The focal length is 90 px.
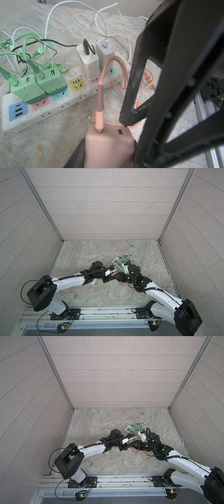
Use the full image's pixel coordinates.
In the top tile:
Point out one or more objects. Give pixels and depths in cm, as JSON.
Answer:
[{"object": "lone charger", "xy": [108, 147], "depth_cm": 7.1}, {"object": "long power strip", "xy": [67, 101], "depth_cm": 20.0}]

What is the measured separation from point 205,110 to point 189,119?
0.050 m

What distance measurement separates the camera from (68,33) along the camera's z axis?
370mm

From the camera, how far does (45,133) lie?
0.188 m

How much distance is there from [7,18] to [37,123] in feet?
1.673

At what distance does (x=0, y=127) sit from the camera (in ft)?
0.615

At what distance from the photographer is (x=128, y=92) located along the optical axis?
0.278 ft

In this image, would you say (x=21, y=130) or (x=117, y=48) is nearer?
(x=21, y=130)

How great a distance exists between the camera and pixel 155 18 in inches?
2.71

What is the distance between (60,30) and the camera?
1.249 feet

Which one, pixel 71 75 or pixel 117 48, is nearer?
pixel 71 75

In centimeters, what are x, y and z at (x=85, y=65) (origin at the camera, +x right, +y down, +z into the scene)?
(-5.2, -3.4, 18.4)

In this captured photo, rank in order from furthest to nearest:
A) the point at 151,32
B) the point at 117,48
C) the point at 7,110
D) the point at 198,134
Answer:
the point at 117,48, the point at 7,110, the point at 151,32, the point at 198,134

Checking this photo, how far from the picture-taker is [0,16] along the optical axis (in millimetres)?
385

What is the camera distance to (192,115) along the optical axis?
231 mm

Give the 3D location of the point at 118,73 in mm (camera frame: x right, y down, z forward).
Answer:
(16, -23, 243)

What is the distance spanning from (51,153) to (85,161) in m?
0.157

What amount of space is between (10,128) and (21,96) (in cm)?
6.2
